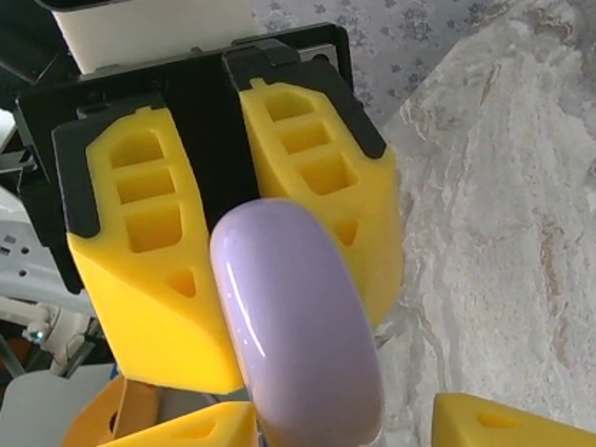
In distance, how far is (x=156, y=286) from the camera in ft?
0.322

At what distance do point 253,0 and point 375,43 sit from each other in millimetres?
162

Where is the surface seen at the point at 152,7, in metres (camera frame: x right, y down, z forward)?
(-0.038, -0.056, 0.147)

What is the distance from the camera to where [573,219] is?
407mm

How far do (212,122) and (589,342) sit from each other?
1.029 ft

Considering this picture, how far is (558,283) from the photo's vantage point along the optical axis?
394mm

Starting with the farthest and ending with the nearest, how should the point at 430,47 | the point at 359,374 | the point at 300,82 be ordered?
the point at 430,47, the point at 300,82, the point at 359,374

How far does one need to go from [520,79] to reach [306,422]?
52.6 centimetres

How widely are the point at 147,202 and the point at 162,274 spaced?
18mm

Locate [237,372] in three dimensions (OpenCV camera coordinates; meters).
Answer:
(-0.010, 0.025, 0.095)

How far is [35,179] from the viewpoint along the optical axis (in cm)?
15.2

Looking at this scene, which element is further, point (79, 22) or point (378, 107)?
point (378, 107)

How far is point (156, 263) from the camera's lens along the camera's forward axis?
101 millimetres

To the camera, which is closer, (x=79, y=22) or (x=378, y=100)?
(x=79, y=22)

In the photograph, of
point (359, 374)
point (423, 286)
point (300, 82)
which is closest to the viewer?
point (359, 374)

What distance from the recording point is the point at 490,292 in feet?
1.453

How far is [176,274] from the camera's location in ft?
0.328

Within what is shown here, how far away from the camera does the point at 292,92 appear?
132 millimetres

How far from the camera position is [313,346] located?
8.0 centimetres

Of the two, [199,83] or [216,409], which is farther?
[199,83]

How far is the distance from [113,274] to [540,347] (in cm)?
35.6

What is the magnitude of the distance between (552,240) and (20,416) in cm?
159.3

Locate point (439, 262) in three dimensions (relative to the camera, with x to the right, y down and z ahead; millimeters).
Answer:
(131, 36, 509)
